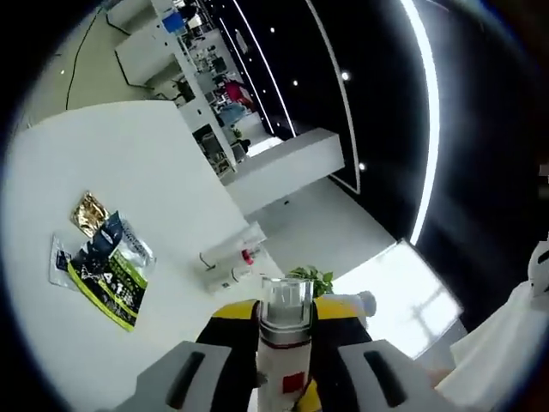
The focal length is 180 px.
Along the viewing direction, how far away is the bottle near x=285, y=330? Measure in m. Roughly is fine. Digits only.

0.1

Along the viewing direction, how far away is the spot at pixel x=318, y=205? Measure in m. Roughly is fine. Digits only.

3.6

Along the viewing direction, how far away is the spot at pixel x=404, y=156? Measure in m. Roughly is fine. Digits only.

1.9

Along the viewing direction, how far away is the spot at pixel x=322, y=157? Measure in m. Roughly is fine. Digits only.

2.9

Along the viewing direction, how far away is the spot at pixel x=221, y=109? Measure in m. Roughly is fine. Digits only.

3.4

